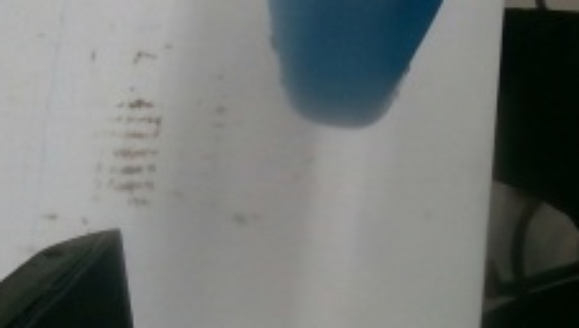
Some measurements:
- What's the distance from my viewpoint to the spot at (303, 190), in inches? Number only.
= 14.6
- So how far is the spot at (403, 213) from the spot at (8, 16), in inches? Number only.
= 11.9
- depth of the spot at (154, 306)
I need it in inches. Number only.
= 14.3
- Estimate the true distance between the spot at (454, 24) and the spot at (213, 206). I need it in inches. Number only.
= 8.1
